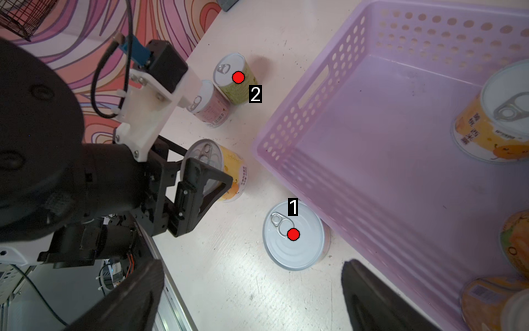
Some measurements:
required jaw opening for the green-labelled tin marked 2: 3 in
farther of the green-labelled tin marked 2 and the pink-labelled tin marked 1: the green-labelled tin
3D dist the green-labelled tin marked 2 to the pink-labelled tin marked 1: 11 in
